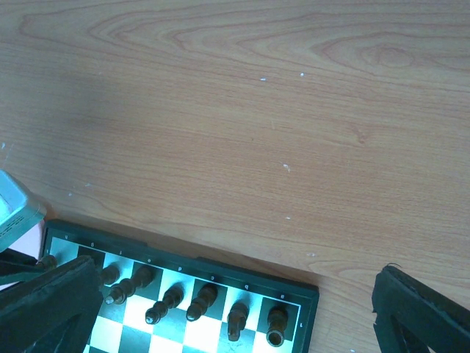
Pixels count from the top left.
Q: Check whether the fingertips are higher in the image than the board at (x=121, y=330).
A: Yes
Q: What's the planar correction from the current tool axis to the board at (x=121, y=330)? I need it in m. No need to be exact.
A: Left: 0.11 meters, down: 0.18 meters
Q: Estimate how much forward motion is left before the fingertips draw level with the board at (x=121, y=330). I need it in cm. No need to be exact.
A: 11 centimeters
